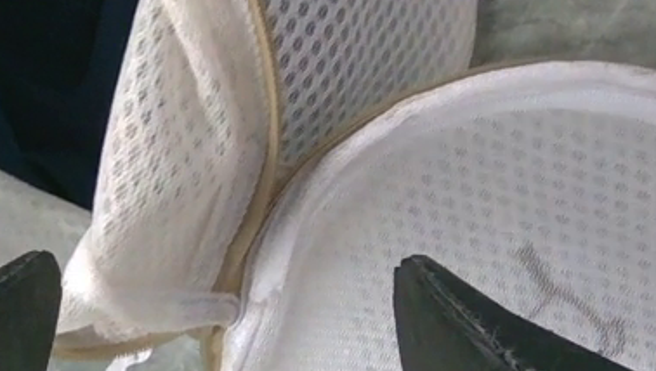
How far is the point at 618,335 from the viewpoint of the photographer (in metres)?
0.200

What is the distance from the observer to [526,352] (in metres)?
0.094

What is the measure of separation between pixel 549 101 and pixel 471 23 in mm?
43

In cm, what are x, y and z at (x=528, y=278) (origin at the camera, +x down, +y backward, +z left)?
(2.4, -19.9, -5.1)

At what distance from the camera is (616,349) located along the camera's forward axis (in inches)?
7.90

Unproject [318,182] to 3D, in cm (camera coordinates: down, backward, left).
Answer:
(-0.1, -18.2, 0.3)

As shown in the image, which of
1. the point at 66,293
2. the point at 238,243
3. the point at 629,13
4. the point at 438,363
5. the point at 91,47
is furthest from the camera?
the point at 91,47

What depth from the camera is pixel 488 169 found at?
0.623ft

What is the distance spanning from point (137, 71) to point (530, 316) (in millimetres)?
118

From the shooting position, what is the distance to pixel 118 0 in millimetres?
232

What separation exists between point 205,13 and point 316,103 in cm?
3.6

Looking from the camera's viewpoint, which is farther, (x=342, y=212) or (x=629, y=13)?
(x=629, y=13)

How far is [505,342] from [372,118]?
0.096 metres

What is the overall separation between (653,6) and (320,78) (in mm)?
98

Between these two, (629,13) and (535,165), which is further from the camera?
(629,13)

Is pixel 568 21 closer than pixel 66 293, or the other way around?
pixel 66 293

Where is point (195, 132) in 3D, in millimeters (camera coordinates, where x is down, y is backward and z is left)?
(-11, -160, 29)

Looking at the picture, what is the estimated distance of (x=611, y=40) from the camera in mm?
215

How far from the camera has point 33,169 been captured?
222mm

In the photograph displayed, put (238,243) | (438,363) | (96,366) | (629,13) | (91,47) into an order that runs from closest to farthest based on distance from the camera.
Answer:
(438,363) < (238,243) < (629,13) < (91,47) < (96,366)

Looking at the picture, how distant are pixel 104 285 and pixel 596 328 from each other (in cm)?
12.5

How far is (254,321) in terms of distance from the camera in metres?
0.190

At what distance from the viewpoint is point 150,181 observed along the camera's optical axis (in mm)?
158
